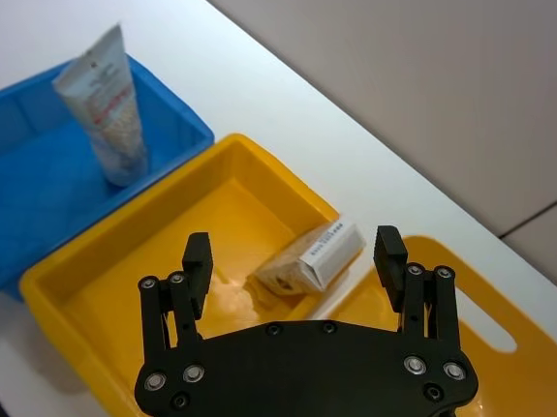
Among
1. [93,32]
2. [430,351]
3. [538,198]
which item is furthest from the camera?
[93,32]

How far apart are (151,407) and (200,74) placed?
1.653 ft

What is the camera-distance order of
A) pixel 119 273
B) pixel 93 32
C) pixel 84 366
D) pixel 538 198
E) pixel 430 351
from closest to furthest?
1. pixel 430 351
2. pixel 84 366
3. pixel 119 273
4. pixel 538 198
5. pixel 93 32

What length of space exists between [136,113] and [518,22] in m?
0.375

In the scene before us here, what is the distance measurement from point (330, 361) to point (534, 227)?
47.5 centimetres

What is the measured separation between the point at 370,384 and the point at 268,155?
0.994 ft

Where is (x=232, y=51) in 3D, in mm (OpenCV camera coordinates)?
(-69, -239, 574)

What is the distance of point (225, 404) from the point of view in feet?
0.341

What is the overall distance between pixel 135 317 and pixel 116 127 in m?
0.175

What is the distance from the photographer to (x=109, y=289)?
36.3 cm

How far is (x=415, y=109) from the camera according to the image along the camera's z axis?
0.496m

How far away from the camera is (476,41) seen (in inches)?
15.78

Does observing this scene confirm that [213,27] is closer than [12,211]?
No

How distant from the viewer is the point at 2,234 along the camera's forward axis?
1.209ft

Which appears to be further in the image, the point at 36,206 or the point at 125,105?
the point at 36,206

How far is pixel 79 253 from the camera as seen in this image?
309 millimetres

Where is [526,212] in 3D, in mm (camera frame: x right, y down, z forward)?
(309, 5, 470)

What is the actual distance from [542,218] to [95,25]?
2.158ft

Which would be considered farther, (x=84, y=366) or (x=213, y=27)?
(x=213, y=27)

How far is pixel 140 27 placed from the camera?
56.4 centimetres

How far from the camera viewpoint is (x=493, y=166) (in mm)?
471

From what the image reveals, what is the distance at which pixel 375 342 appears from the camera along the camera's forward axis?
0.378 feet

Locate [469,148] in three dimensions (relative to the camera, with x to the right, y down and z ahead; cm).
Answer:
(24.2, -7.6, 47.8)
